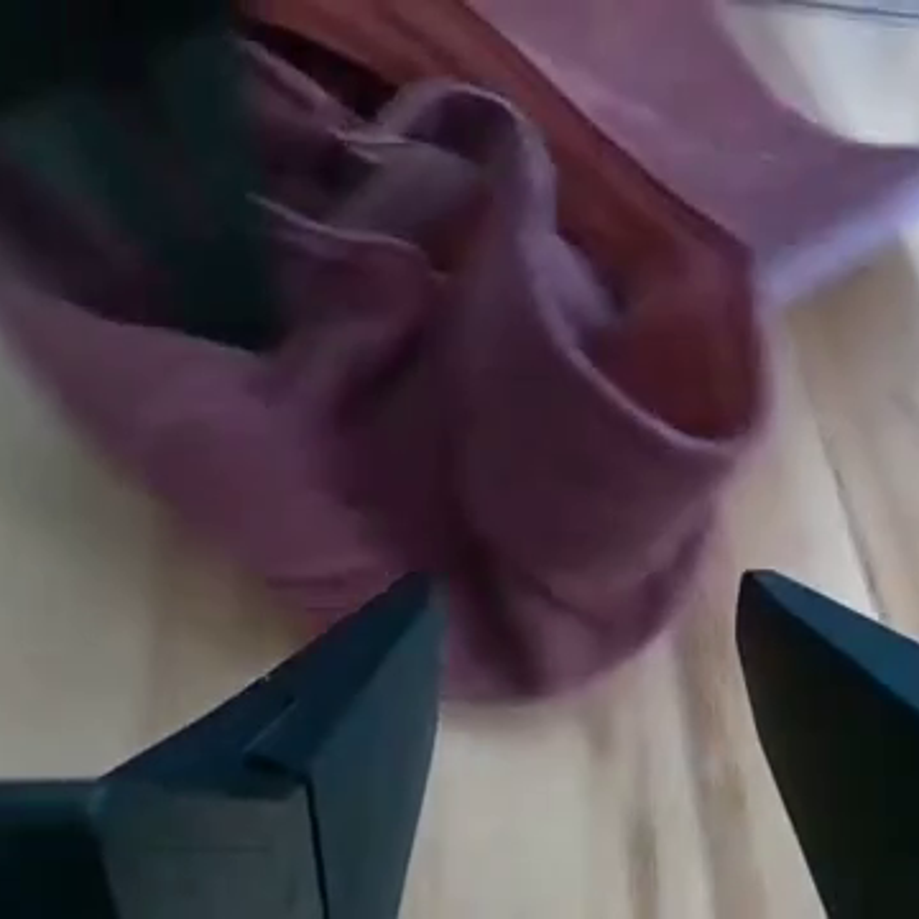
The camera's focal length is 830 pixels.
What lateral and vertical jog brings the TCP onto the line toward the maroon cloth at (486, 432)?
left by 1.8 cm, up by 0.8 cm

